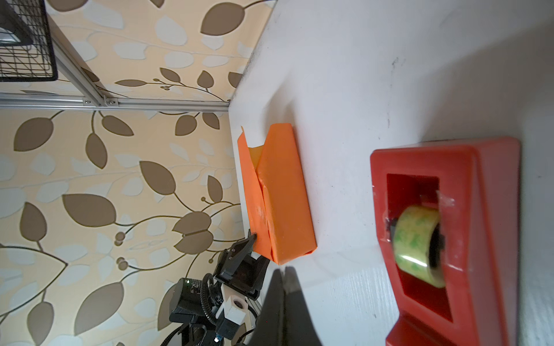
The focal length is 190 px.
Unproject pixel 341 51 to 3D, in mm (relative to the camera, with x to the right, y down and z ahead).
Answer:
(70, -131, 231)

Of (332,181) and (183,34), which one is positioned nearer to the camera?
(332,181)

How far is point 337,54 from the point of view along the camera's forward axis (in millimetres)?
239

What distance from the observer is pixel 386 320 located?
0.726 feet

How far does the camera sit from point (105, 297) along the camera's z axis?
0.63 metres

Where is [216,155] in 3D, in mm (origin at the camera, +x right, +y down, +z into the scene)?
(-288, -54, 834)

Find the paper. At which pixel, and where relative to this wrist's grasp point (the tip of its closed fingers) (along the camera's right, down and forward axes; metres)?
[282,195], offset (0.000, -0.010, 0.217)

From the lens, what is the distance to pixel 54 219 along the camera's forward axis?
0.60 meters

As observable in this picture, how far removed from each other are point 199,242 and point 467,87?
85.2 centimetres

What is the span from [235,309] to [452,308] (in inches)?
11.87

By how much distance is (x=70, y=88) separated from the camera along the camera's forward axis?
0.58 metres

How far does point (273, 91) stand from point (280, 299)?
39.4 centimetres

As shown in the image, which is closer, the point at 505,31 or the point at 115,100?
the point at 505,31

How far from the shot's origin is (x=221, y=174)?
83.7cm

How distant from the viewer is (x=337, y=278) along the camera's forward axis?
0.29m

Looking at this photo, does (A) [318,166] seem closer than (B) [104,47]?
Yes

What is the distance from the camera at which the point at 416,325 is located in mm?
140

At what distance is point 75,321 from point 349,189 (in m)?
0.90
